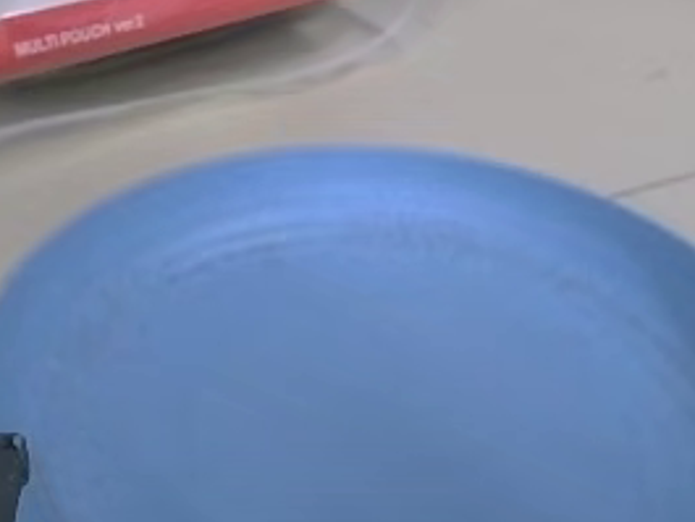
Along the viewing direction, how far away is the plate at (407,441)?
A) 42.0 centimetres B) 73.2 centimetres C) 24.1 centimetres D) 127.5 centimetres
C) 24.1 centimetres
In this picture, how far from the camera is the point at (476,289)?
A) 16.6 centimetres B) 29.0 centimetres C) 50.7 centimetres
B) 29.0 centimetres
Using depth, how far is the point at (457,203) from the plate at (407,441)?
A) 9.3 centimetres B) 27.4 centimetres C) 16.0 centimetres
A) 9.3 centimetres
